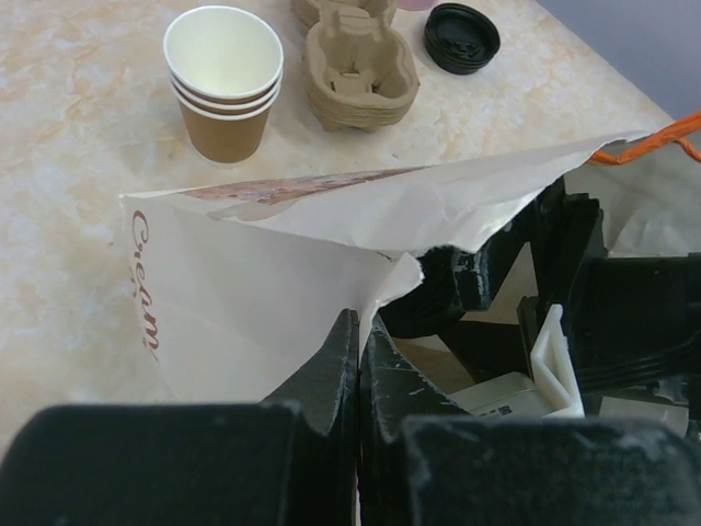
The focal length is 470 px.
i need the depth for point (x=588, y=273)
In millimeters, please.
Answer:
181 mm
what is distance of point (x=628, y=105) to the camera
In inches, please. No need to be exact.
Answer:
25 in
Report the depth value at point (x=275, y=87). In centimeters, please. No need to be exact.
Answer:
37 cm
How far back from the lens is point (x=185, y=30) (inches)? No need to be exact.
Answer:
14 in
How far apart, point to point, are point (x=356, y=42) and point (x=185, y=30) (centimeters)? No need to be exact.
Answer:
18 cm
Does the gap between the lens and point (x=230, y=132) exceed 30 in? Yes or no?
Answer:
no
